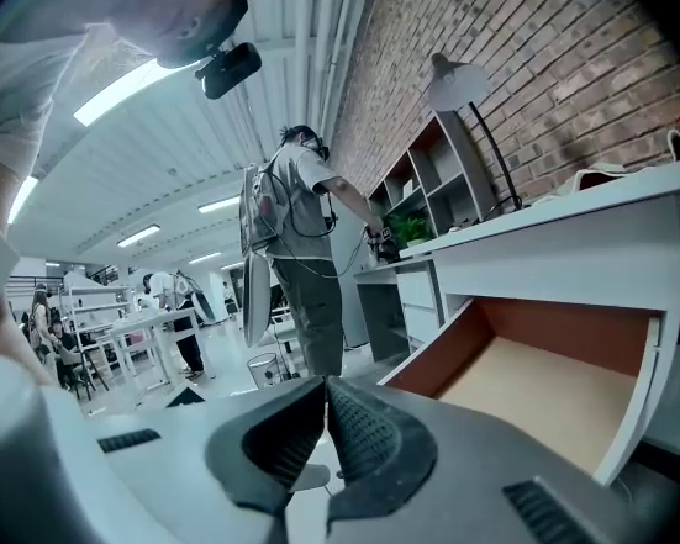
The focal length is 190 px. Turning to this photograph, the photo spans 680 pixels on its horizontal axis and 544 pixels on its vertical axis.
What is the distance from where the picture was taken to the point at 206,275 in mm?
3862

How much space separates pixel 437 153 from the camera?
2.668 feet

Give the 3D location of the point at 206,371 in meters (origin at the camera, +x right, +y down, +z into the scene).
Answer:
(-1.428, 1.070, 1.561)

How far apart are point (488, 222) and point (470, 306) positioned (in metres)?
0.216

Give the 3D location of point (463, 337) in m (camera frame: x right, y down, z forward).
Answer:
(0.225, 0.115, 0.296)

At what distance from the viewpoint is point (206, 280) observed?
385.5cm

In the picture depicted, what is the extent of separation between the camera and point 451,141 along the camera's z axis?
1.942ft

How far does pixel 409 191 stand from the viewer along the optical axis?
104.1 centimetres

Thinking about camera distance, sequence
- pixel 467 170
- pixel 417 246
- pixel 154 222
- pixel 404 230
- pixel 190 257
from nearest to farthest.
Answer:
pixel 417 246 < pixel 467 170 < pixel 404 230 < pixel 154 222 < pixel 190 257

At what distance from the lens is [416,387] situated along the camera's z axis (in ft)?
0.890

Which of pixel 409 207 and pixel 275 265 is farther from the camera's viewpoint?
pixel 409 207

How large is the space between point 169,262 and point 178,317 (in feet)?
11.455

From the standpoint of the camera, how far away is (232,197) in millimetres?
2904

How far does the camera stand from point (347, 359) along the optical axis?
1501 millimetres

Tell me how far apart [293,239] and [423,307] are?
1.950ft

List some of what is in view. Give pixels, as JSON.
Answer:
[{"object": "open drawer", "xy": [546, 387]}]

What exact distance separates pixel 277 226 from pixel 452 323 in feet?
2.465

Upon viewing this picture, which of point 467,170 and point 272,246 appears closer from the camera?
point 467,170
